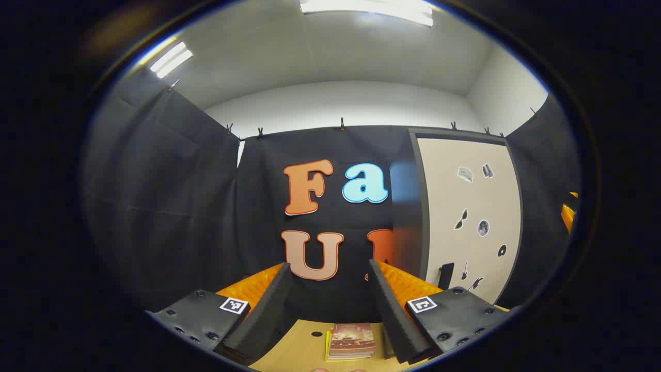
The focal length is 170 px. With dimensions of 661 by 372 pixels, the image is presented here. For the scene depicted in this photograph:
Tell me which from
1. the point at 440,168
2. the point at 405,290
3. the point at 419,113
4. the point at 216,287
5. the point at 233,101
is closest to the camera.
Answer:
the point at 405,290

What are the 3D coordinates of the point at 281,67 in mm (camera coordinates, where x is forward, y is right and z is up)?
(1625, -655, 1881)

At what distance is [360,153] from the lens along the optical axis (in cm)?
88.8

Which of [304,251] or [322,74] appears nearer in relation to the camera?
[304,251]

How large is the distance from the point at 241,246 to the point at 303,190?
0.526 meters

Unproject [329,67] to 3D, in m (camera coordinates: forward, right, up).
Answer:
(1.596, 0.014, 1.762)

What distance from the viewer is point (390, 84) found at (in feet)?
5.508

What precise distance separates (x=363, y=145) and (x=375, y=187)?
0.288 meters

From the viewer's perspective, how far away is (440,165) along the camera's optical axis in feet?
1.176

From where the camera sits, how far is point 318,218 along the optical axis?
2.680 ft

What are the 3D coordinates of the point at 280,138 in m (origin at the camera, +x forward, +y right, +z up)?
(1.016, -0.321, 0.366)

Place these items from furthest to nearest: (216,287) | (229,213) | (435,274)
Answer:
(229,213), (216,287), (435,274)

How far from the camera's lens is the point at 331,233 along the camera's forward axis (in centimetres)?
77.4

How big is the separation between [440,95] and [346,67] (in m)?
1.352

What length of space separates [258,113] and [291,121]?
559 millimetres

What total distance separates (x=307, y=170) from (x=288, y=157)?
0.548 feet

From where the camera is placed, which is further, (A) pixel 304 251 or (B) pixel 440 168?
(A) pixel 304 251

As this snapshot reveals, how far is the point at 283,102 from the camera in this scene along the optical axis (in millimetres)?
1844

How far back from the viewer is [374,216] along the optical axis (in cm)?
76.2

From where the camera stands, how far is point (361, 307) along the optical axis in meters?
0.651

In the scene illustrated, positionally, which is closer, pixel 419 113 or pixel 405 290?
pixel 405 290

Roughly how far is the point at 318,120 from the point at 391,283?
6.130 feet

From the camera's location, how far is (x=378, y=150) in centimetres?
88.1
